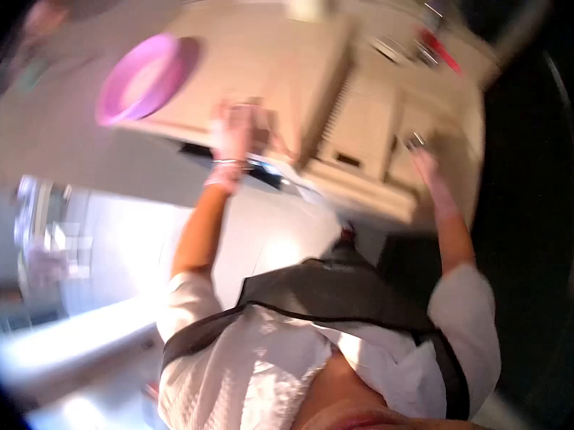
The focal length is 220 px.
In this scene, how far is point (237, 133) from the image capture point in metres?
0.383

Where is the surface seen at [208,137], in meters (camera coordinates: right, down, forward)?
(-0.161, -0.158, 0.412)

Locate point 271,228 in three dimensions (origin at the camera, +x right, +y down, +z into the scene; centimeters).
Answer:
(-9.8, 8.7, 142.2)

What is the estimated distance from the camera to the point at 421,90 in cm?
69.3

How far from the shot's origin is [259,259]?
143.3 cm

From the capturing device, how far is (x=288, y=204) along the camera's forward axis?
1424mm

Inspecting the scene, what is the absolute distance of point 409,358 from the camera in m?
0.150

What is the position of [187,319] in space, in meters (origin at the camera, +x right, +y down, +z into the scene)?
(-0.120, 0.124, 0.223)

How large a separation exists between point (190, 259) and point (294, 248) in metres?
1.130

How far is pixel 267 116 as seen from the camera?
1.523 feet

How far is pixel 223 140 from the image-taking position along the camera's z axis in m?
0.384

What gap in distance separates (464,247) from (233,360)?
433 millimetres

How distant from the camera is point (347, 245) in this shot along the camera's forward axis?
1.306m

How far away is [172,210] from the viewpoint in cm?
112.1
